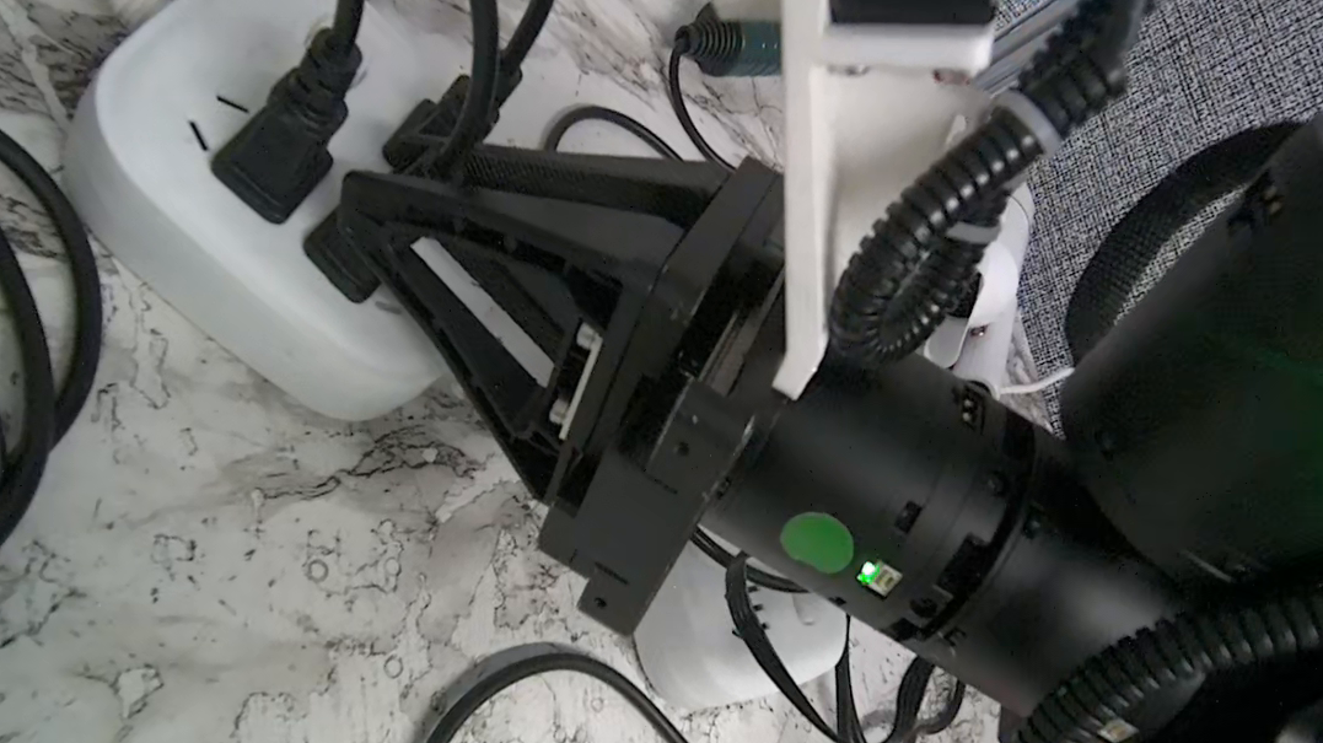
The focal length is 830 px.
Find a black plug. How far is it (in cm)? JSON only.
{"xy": [270, 160], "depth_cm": 17.8}
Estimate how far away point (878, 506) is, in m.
0.16
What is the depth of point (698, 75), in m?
0.41
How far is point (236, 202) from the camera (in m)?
0.18
